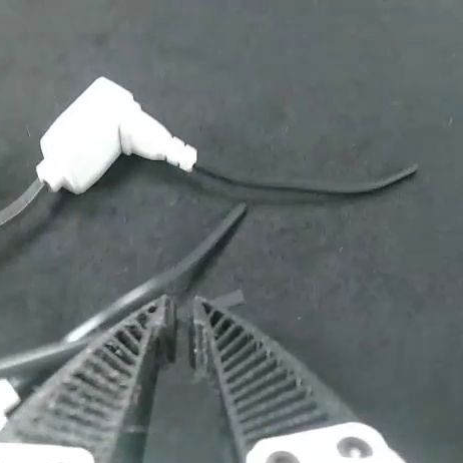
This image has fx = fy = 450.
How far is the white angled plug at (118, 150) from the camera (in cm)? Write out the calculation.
Real size ~ 4.9 cm
Opposite edges: (82, 193), (148, 115)
Apparent size = sqrt((148 - 82)**2 + (193 - 115)**2) = 102 px
Distance = focal length * real size / apparent size = 450 * 4.9 / 102 = 21.6 cm
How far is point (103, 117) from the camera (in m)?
0.205
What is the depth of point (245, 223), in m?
0.214
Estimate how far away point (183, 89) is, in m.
0.246
